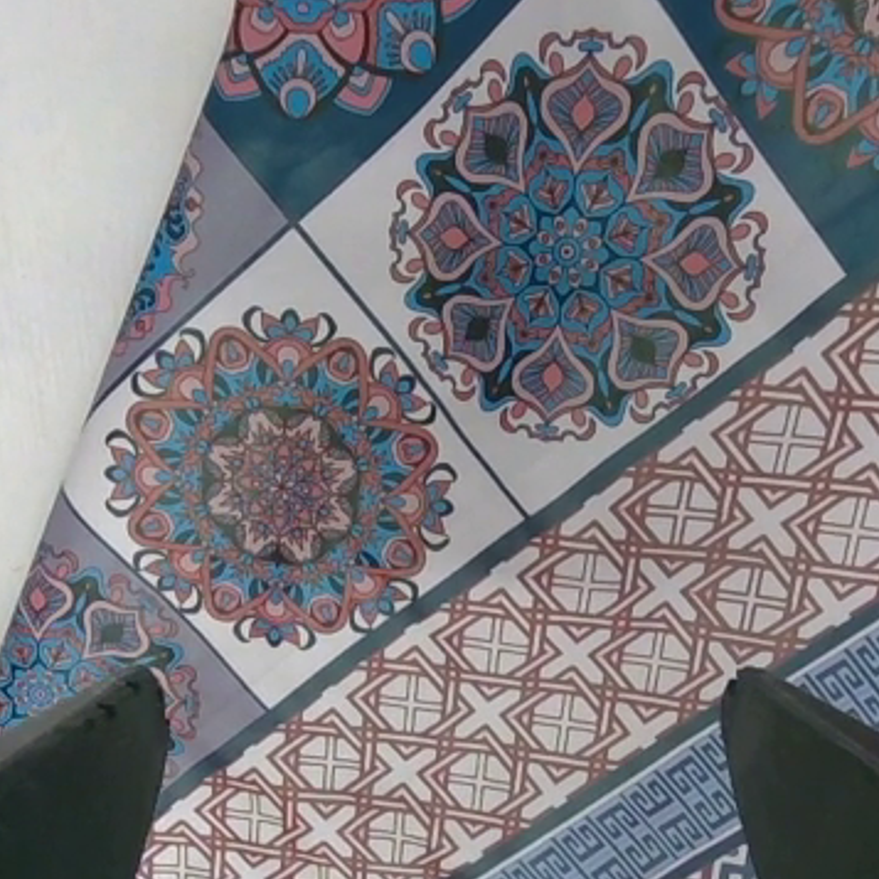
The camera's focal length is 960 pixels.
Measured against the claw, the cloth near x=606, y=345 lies right.
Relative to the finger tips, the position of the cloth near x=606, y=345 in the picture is higher.
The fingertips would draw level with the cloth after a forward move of 155 millimetres.
